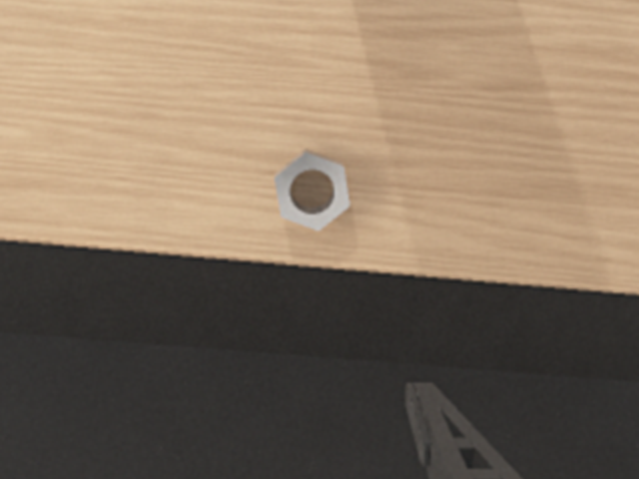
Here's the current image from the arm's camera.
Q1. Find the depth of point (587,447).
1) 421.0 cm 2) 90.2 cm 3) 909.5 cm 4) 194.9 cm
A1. 2

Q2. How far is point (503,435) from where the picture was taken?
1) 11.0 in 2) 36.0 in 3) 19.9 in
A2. 2

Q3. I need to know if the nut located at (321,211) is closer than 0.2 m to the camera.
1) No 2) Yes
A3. 1

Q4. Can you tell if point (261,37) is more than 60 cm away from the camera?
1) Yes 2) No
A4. 2

